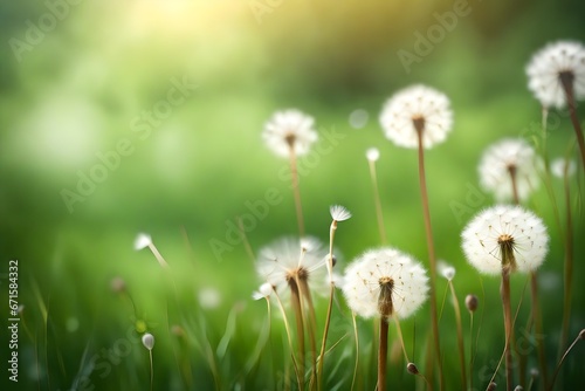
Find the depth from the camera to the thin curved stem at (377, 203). Approx. 650 mm.
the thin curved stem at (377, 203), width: Approx. 4 mm.
